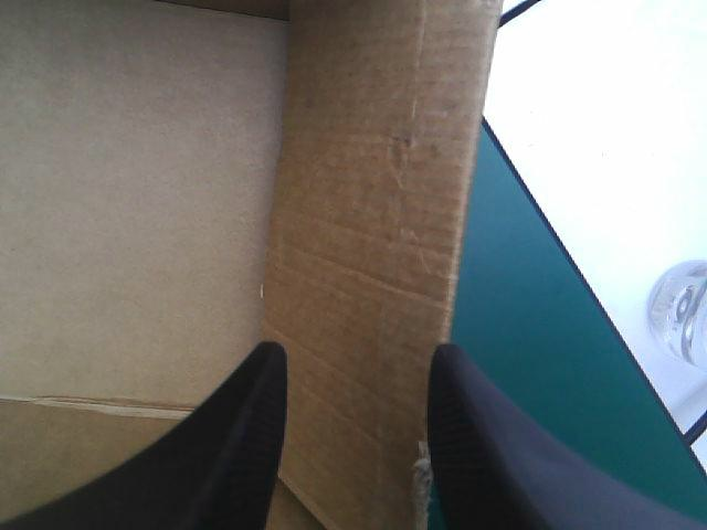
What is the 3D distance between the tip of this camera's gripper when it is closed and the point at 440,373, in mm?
22

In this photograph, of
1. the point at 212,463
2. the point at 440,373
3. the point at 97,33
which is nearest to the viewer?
the point at 212,463

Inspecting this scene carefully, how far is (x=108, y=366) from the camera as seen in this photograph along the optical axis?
0.779 feet

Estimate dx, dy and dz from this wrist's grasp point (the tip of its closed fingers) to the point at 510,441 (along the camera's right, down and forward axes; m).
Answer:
(0.022, -0.002, -0.041)

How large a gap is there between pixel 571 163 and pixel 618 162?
22 mm

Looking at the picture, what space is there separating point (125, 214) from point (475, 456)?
7.58 inches

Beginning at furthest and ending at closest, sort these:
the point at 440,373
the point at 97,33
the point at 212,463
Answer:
the point at 97,33 → the point at 440,373 → the point at 212,463

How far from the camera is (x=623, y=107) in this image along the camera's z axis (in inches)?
9.90

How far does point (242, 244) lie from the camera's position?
23.4 cm

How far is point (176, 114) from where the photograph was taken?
229mm

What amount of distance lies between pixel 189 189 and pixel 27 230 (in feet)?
0.227

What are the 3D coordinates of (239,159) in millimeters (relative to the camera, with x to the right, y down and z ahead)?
(-48, -34, 231)

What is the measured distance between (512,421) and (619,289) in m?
0.201

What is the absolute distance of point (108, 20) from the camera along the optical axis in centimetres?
22.4

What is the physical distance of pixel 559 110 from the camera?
249 millimetres

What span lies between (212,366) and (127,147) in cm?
10.1

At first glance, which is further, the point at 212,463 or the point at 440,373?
the point at 440,373

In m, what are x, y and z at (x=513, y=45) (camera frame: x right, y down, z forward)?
(0.071, -0.086, 0.244)

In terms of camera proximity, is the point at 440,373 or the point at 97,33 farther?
the point at 97,33

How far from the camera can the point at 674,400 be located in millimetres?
268

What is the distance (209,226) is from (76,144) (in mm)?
63

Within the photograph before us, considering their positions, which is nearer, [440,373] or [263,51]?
[440,373]

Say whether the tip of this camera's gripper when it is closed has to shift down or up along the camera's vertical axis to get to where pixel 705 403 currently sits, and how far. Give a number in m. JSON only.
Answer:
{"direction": "down", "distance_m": 0.048}

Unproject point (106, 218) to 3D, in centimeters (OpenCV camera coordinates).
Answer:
(-10.4, -0.9, 23.3)

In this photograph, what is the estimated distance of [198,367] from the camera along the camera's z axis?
0.781 feet

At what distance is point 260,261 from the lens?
0.235 meters

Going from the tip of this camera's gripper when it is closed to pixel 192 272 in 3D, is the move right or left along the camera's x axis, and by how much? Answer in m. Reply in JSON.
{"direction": "left", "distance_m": 0.070}
